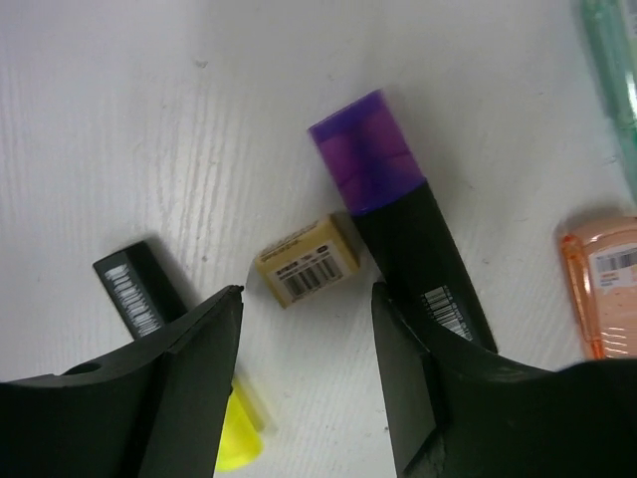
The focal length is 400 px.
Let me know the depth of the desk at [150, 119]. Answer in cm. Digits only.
14

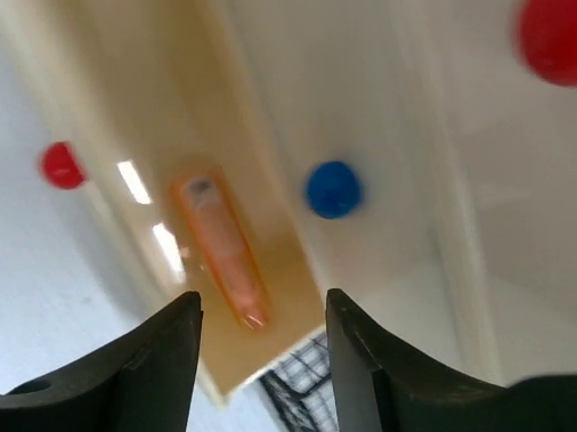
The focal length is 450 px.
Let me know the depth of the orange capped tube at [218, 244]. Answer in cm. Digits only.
24

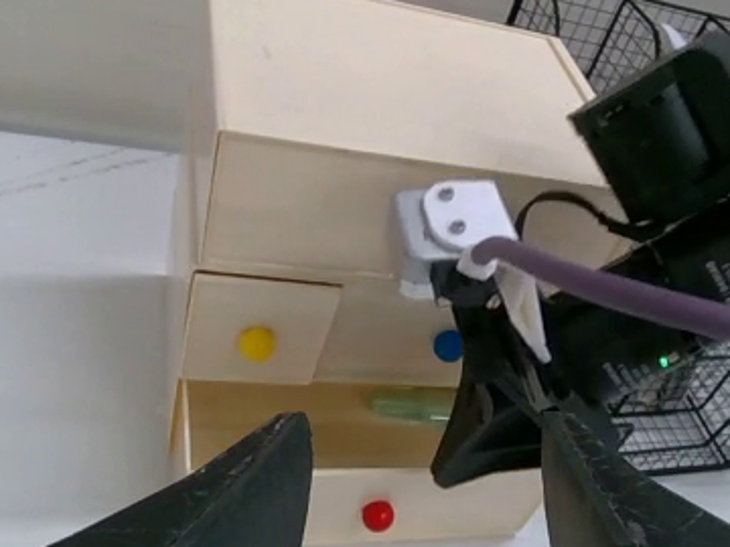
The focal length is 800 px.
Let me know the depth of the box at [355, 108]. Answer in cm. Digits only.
39

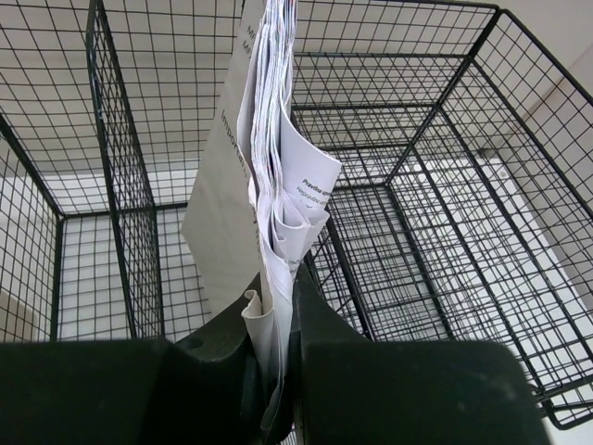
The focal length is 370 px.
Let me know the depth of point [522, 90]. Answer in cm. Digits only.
49

